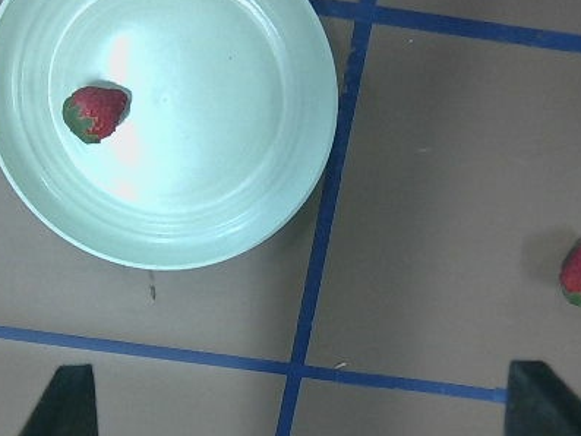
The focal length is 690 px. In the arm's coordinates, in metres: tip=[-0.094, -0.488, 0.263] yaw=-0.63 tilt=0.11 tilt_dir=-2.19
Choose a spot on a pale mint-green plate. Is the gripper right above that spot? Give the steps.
Pale mint-green plate: pixel (166, 8)
Spot straight below the gripper: (278, 143)
Offset right in the picture ≈ -0.062 m
Offset up in the picture ≈ 0.077 m
Picture right, in the arm's axes = (cos(yaw), sin(yaw)) = (cos(-0.63), sin(-0.63)) = (0.808, -0.589)
Picture up, in the arm's axes = (-sin(yaw), cos(yaw)) = (0.589, 0.808)
Move = offset right × picture right + offset up × picture up = -0.062 × (0.808, -0.589) + 0.077 × (0.589, 0.808) = (-0.005, 0.099) m
Goal = tip + move = (-0.094, -0.488) + (-0.005, 0.099) = (-0.099, -0.389) m
Length of the move = √((-0.005)² + 0.099²) = 0.099 m
Lined up (within 0.02 m)? 0.099 ≥ 0.02, so no
